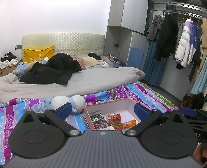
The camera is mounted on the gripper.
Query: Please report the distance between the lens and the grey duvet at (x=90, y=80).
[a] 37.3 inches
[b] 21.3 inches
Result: a
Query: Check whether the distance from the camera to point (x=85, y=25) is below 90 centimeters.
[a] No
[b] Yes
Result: a
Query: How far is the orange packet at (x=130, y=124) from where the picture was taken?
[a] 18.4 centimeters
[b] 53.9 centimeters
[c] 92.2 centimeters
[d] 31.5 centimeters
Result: b
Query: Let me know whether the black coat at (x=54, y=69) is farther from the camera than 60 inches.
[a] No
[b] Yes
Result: a
